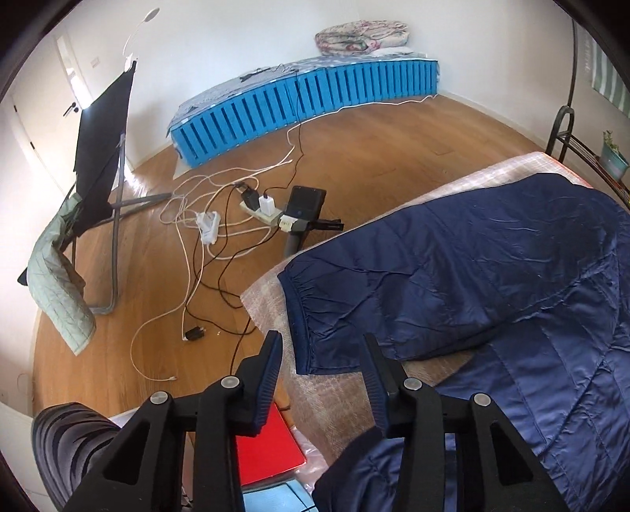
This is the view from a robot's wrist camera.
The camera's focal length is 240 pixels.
From where the picture was taken, the navy puffer jacket @ [512, 252] is about 18.4cm away.
The photo places the pale checked mat @ [338, 398] at a depth of 16.1cm.
Judging by eye, the cuff @ [303, 322] is 19.8cm from the camera.
Looking at pixel [390, 406] and pixel [217, 148], the camera sits closer to pixel [390, 406].
Subtracting the depth of pixel [508, 217] from that of pixel [184, 246] gives 56.4cm.
Measured point to point, the pale checked mat @ [338, 398] and the cuff @ [303, 322] are 6.8cm apart.
